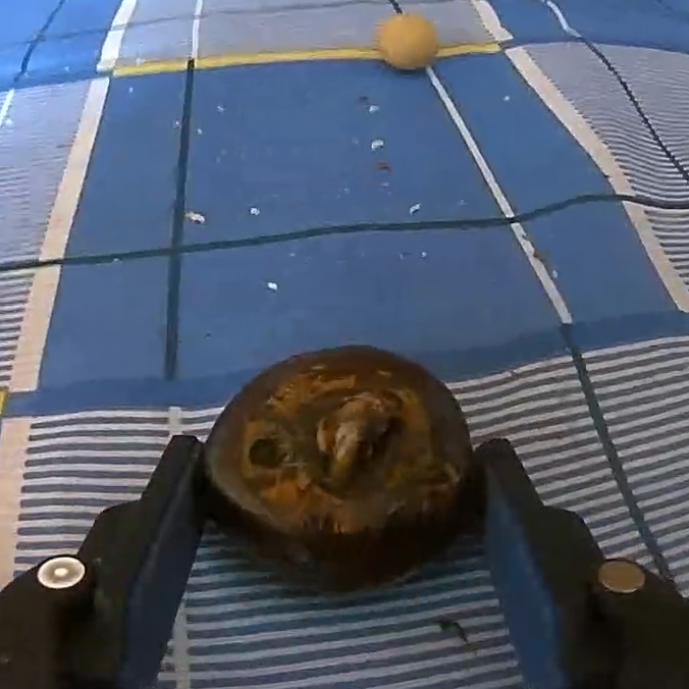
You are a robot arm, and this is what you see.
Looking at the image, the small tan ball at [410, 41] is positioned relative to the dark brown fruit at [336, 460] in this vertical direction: up.
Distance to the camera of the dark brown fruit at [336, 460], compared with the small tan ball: closer.
